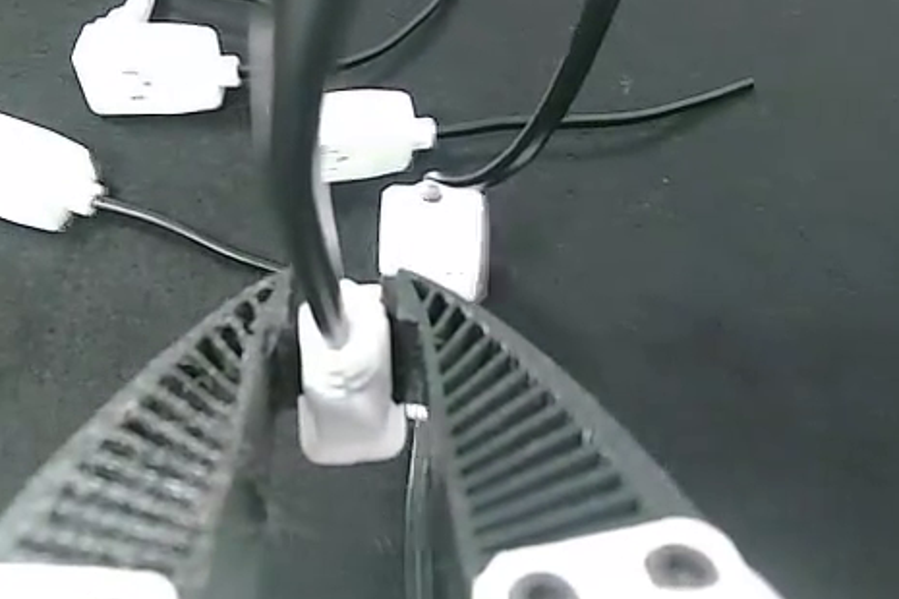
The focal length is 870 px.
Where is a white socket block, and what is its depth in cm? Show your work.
Location: (434, 234)
Edges: (379, 239), (488, 239)
Size in pixels = 488 - 379 = 109 px
Actual size ≈ 3.1 cm
Distance = focal length * actual size / size in pixels = 870 * 3.1 / 109 = 24.7 cm
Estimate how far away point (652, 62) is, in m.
0.33
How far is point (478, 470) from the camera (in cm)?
9.4
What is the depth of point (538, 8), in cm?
33.8
